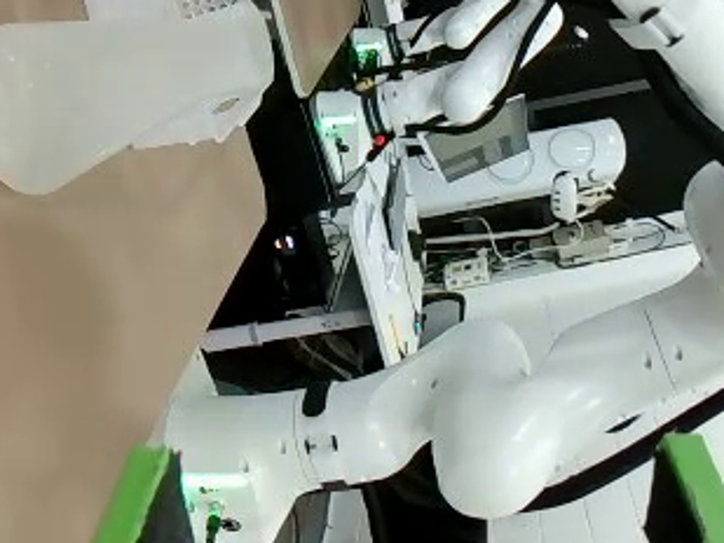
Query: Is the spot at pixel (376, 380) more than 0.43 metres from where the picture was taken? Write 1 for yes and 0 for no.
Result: 1
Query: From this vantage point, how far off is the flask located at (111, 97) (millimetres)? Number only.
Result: 442
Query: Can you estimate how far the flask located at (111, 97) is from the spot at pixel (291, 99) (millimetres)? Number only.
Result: 1438
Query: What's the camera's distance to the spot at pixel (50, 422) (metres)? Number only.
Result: 0.472
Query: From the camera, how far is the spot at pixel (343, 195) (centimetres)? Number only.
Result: 202.0
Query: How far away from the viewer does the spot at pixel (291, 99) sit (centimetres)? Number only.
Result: 185.1
